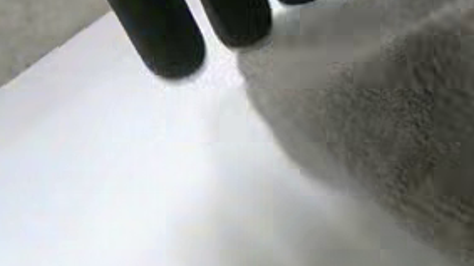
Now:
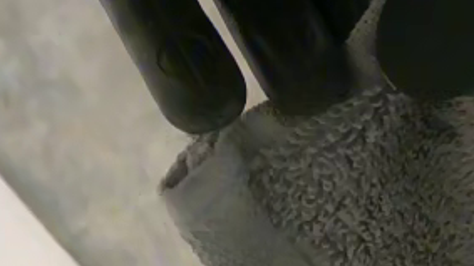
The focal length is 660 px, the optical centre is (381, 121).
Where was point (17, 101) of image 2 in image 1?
out of view
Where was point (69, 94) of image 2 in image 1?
out of view
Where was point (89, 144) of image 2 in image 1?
out of view
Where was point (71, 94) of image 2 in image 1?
out of view
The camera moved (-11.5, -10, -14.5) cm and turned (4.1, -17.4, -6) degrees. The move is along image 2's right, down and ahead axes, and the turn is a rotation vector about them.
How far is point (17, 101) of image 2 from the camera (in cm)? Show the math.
In image 1: out of view, so can't triangulate
Estimated depth ≈ 69.3 cm
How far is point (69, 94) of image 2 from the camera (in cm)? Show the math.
In image 1: out of view, so can't triangulate
Estimated depth ≈ 70.3 cm
